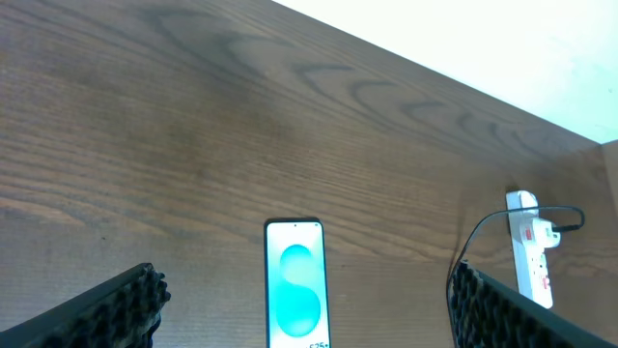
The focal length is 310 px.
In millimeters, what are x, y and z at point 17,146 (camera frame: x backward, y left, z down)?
(-285, 270, -26)

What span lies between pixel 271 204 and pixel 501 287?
12.44 inches

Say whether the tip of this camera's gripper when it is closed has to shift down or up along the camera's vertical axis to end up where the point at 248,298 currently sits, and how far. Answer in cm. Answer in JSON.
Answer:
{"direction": "down", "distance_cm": 10.2}

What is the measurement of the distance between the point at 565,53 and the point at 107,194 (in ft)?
2.34

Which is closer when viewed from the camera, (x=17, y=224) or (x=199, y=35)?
(x=17, y=224)

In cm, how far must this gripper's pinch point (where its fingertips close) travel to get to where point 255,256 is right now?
27.6

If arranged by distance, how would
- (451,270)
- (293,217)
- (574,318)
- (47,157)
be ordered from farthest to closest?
(574,318), (451,270), (293,217), (47,157)

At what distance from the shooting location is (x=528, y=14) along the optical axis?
0.46 m

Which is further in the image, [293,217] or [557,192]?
[557,192]

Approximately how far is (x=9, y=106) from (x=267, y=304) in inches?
12.52

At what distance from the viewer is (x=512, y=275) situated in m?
0.55

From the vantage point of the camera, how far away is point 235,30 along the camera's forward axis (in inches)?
16.45

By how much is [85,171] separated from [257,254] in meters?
0.19

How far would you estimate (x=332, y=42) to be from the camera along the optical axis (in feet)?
1.61

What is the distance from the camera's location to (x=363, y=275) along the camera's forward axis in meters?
0.41

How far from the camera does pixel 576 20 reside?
0.47m

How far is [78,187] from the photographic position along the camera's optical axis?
0.978ft

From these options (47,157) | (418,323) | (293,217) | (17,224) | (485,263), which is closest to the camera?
(17,224)

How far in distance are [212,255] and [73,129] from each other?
0.615 feet

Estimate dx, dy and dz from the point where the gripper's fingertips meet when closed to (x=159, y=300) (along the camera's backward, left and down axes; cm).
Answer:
(-0.4, 4.8, 0.7)

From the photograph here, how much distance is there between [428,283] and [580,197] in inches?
21.04

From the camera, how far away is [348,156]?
1.478ft

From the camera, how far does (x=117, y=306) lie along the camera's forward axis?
0.257 feet

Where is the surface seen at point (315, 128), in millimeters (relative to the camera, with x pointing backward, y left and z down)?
(-437, -5, -64)

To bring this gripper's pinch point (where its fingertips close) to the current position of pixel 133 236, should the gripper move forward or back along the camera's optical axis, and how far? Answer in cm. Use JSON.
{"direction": "forward", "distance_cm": 21.4}

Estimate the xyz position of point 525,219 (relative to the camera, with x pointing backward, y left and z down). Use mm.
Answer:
(-546, -376, 80)

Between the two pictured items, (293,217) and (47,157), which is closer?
(47,157)
